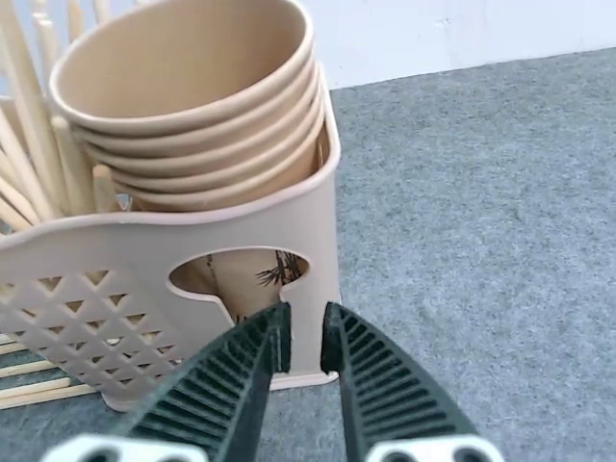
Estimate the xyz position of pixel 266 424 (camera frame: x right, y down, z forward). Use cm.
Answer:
(-2.9, 10.4, 23.4)

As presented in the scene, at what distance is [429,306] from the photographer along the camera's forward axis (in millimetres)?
275

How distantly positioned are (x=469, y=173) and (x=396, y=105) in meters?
0.125

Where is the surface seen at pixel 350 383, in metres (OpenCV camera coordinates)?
(0.007, 0.034, 0.098)

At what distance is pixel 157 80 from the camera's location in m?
0.157

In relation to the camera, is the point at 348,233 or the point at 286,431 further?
the point at 348,233

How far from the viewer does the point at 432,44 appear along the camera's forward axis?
0.464 meters

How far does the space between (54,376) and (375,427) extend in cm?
25.3

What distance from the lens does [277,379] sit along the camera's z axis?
0.813 ft

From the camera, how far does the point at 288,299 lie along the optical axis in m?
0.176

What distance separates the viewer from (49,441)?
0.237 metres

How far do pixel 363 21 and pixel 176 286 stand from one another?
1.215ft

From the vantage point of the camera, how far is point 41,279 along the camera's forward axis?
151mm

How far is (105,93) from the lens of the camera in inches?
5.62

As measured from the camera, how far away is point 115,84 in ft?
0.479

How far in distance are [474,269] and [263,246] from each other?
0.195 meters

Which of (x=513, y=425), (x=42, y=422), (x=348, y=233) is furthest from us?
(x=348, y=233)

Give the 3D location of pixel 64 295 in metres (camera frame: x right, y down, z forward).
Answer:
(-0.091, 0.023, 0.155)

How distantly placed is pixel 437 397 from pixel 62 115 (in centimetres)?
11.5

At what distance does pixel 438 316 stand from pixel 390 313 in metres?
0.029

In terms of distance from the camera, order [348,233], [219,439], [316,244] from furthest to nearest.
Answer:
[348,233] > [316,244] > [219,439]

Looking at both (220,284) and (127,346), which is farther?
(127,346)

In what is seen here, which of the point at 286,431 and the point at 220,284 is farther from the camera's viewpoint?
the point at 286,431
